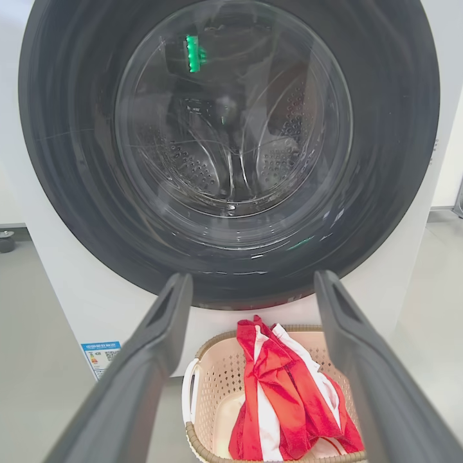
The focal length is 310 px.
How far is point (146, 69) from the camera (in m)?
0.366
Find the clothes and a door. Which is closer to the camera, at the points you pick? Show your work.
Clothes: at (280, 399), depth ~ 40.4 cm
Door: at (55, 161), depth ~ 35.7 cm
Comparison: 35.7 < 40.4
Closer to the camera: door
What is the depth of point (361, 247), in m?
0.434
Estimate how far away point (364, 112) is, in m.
0.381
